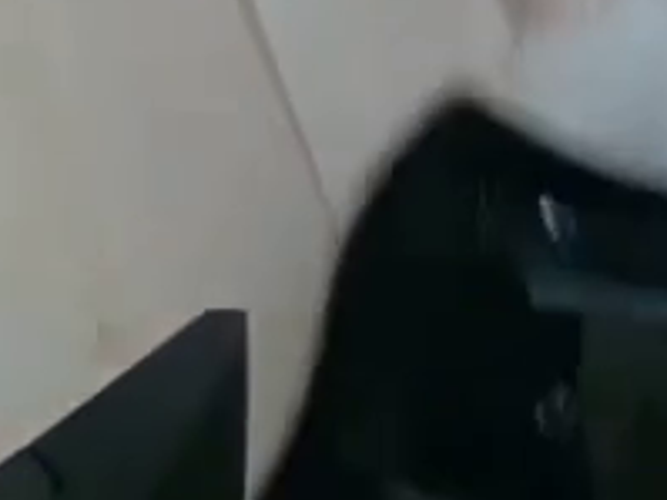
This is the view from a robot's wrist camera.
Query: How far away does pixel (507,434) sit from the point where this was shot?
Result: 195 millimetres
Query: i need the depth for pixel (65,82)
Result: 217 millimetres
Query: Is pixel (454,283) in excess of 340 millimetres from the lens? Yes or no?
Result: No
